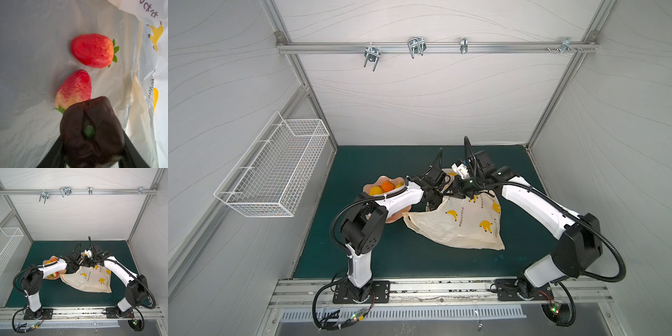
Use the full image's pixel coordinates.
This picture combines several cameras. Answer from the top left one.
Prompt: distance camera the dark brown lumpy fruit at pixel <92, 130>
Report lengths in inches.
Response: Somewhere near 2.9 inches.

